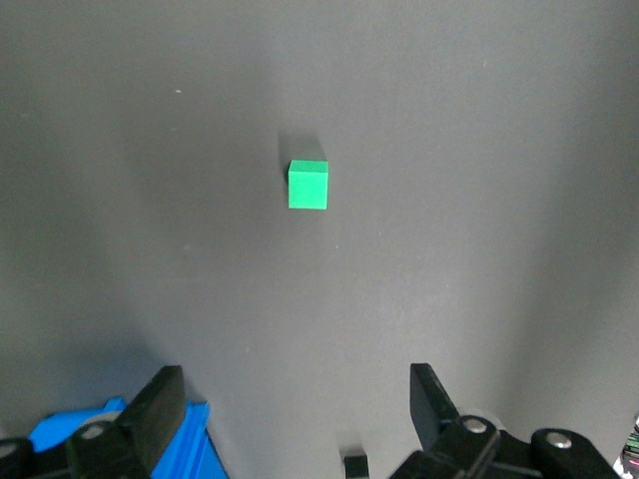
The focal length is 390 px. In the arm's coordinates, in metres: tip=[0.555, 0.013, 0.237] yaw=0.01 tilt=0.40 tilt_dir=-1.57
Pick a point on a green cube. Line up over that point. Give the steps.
Green cube: at (307, 174)
Spot straight below the gripper: (310, 202)
Offset right in the image ~ -0.002 m
Offset up in the image ~ 0.026 m
Image right, in the arm's axes = (cos(yaw), sin(yaw)) = (cos(0.01), sin(0.01)) = (1.000, 0.010)
Image up, in the arm's axes = (-sin(yaw), cos(yaw)) = (-0.010, 1.000)
Move = offset right * image right + offset up * image up = -0.002 * (1.000, 0.010) + 0.026 * (-0.010, 1.000) = (-0.002, 0.026) m
New position = tip + move = (0.555, 0.013) + (-0.002, 0.026) = (0.553, 0.039) m
Distance to move = sqrt((-0.002)**2 + 0.026**2) = 0.026 m
Lined up to begin with (within 0.02 m)? 0.026 >= 0.02, so no
